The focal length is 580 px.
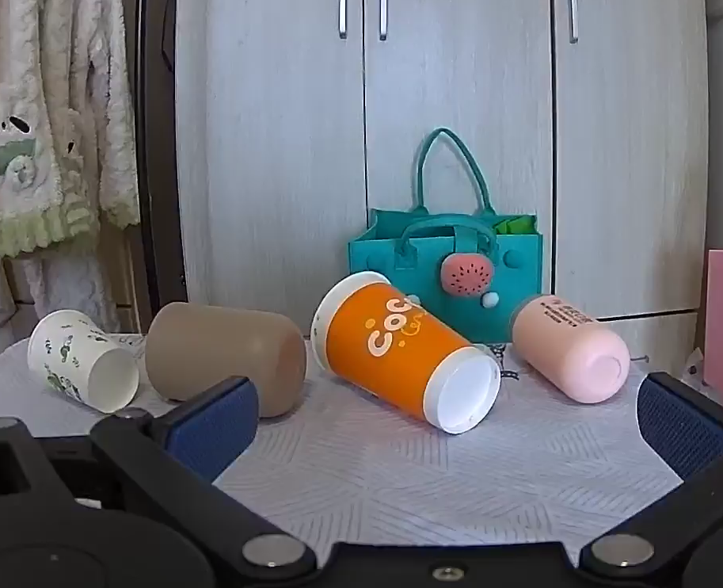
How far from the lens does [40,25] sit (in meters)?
0.764

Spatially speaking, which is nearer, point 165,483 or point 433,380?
point 165,483

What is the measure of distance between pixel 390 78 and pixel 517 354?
0.665 m

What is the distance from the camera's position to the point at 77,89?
89.0cm

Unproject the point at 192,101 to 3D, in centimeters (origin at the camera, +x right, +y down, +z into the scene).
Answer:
(-31.8, -34.4, 101.4)

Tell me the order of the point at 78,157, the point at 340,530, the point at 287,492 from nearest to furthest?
the point at 340,530
the point at 287,492
the point at 78,157

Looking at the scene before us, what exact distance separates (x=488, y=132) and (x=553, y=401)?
0.716 metres

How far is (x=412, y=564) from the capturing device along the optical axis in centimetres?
5.7

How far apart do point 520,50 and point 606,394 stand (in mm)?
789

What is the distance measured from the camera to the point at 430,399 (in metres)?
0.374

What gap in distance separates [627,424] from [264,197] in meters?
0.813

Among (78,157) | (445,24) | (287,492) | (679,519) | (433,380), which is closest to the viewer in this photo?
(679,519)

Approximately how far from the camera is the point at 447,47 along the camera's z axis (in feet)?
3.242

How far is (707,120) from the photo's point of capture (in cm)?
102.3

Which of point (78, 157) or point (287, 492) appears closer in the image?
point (287, 492)

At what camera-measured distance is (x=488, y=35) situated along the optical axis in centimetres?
98.1

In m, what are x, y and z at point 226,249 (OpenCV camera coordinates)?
(-0.253, -0.080, 1.081)

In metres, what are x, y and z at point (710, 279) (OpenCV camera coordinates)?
(0.615, -0.018, 0.914)

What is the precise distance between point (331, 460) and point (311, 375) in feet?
0.438

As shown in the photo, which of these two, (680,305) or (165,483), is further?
(680,305)

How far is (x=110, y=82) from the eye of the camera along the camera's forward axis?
0.941 meters

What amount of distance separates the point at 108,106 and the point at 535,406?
89.4cm

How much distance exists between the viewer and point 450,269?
0.859 m
